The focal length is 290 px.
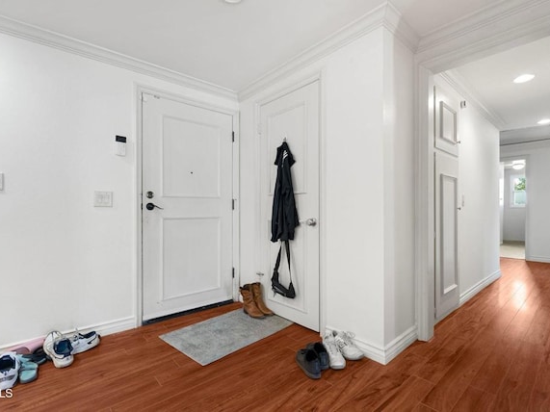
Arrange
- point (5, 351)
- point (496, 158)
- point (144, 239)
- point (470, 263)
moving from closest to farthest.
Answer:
point (5, 351)
point (144, 239)
point (470, 263)
point (496, 158)

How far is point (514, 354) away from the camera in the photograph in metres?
1.95

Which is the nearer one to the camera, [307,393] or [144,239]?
[307,393]

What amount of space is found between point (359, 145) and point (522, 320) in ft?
7.41

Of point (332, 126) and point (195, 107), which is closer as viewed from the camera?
point (332, 126)

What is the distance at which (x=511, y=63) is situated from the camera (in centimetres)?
250

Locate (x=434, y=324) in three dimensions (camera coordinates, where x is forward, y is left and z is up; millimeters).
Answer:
(2414, -1357, -1009)

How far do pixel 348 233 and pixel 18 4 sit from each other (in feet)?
8.46

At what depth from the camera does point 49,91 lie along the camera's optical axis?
6.96ft

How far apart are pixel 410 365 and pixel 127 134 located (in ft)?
9.01

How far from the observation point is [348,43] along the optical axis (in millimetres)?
2062

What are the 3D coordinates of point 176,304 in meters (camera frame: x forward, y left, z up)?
(2.73, 0.93, -0.93)

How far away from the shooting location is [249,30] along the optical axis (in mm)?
2064

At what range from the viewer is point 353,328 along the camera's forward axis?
2.03m

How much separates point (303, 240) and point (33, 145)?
6.98 feet

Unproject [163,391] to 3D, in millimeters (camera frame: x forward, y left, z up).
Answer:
(1612, 622, -1035)

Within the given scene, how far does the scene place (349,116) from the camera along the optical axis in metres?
2.06

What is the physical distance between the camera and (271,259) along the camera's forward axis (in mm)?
2802

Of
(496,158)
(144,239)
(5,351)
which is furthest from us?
(496,158)

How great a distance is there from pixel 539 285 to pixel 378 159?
142 inches

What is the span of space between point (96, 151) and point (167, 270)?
1.17 m

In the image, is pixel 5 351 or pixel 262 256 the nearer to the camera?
pixel 5 351

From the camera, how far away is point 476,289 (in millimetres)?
3332
